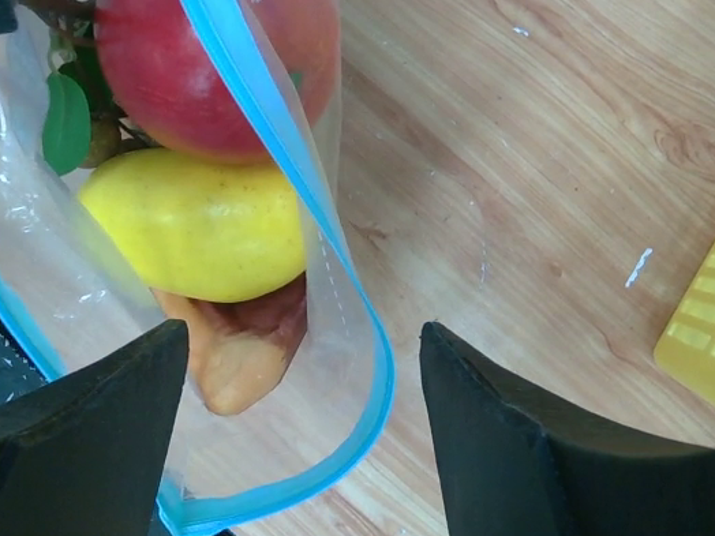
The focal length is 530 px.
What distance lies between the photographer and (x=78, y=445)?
0.082 m

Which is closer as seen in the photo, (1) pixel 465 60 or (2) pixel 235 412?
(2) pixel 235 412

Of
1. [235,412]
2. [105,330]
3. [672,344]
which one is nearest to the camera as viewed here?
[105,330]

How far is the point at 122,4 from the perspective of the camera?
152 mm

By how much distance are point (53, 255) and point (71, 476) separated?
0.086 m

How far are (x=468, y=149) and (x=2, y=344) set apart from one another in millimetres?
330

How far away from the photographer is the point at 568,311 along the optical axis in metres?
0.325

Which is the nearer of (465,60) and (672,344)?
(672,344)

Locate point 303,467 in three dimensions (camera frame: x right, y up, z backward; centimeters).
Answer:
(-3.5, -12.7, -33.5)

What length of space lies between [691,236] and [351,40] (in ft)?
0.765

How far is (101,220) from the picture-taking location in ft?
0.659

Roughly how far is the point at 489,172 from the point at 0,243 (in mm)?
262

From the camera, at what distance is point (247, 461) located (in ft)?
1.103

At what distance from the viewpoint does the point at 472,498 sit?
4.01 inches

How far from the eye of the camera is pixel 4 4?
111 millimetres

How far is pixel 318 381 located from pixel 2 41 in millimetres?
252

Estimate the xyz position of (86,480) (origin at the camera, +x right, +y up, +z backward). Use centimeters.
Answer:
(-4.5, -3.5, -8.5)

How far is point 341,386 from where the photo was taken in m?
0.333

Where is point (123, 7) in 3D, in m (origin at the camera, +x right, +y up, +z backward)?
(-0.069, 0.077, -0.152)

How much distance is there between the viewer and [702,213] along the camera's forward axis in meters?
0.320

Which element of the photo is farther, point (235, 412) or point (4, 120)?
point (235, 412)

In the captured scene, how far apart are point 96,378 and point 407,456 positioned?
0.872 ft

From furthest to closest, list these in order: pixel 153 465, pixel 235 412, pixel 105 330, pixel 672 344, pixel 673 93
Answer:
pixel 673 93 → pixel 672 344 → pixel 235 412 → pixel 105 330 → pixel 153 465
